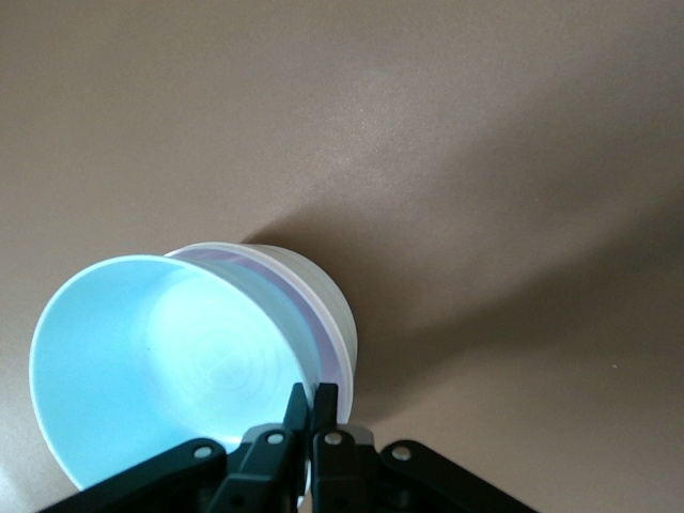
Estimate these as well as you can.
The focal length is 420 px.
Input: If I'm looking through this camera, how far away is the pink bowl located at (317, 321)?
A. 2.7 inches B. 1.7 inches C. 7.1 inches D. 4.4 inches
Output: C
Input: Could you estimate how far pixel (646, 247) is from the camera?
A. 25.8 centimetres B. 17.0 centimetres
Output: B
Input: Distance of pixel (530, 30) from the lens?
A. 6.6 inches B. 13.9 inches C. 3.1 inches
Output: A
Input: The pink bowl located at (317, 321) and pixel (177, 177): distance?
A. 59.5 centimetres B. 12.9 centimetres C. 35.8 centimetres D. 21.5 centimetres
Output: B
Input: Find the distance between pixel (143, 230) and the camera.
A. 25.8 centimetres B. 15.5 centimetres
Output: A
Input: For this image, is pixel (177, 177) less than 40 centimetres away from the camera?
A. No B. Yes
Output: B
